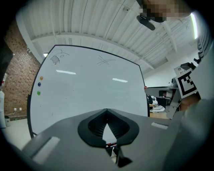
> Distance from camera to the spot at pixel (97, 46): does it exceed 120 cm? Return JSON.
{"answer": true}
> Are the camera and the spot at pixel (91, 41) separated by more than 200 cm? Return JSON.
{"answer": false}
> Could you estimate how far the whiteboard seen at (90, 89) is from the camera (centimeters)? Return JSON.
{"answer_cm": 35.2}
> How much further from the lens than the spot at pixel (61, 83) is the spot at pixel (145, 70) (centimeters)? Return JSON.
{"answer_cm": 268.7}
> What's the distance from my viewpoint to the spot at pixel (125, 120) (centimeters)? Return JSON.
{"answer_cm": 6.3}
